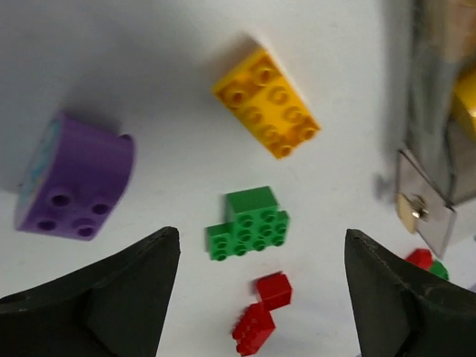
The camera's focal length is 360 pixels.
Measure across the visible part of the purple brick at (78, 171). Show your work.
True span: about 5.3 cm
Endpoints: (55, 235), (95, 126)
Apparent span = sqrt((95 - 55)^2 + (235 - 126)^2) = 116 px
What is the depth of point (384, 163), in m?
0.288
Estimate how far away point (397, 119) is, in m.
0.253
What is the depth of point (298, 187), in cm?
26.8
